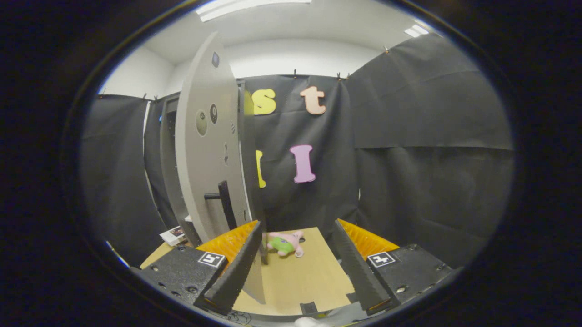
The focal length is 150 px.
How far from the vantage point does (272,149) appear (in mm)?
1018

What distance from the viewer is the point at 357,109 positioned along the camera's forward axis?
964mm

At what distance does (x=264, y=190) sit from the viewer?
3.384ft

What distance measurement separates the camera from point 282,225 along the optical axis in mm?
1079

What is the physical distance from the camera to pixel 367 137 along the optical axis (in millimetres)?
915

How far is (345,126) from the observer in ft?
3.47

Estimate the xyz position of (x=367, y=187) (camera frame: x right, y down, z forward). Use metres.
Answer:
(0.535, 0.187, 0.979)

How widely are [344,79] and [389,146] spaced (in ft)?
2.68

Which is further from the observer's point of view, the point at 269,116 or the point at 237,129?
the point at 269,116

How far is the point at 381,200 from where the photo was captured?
0.83 metres

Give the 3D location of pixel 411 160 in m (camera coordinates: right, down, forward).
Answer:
(0.599, -0.029, 0.578)

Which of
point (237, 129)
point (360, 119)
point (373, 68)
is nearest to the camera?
point (237, 129)

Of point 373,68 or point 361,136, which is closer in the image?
point 373,68

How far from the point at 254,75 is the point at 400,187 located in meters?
1.41

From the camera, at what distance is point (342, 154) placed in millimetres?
1074

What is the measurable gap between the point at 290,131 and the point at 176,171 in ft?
2.60

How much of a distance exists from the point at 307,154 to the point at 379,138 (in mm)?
518

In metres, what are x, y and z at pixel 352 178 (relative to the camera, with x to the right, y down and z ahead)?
(0.448, 0.121, 1.092)

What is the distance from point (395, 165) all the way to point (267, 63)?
1.35 metres

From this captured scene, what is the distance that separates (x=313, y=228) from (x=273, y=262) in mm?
477

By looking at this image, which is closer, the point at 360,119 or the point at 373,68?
the point at 373,68

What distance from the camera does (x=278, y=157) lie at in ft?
3.37

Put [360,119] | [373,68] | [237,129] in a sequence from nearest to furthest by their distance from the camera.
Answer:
[237,129]
[373,68]
[360,119]
